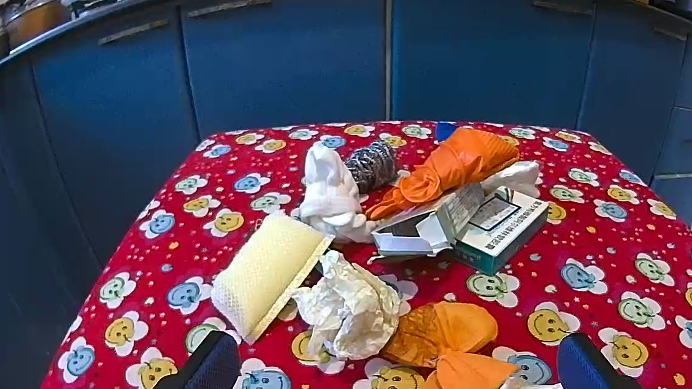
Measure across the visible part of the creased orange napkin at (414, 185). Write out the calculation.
Physical span ≈ 11.3 cm
Endpoints: (367, 212), (500, 137)
Apparent span = √((500 - 367)² + (212 - 137)²) = 153 px
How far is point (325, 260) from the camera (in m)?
0.190
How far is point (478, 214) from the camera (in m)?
0.295
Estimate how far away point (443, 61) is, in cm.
68.0
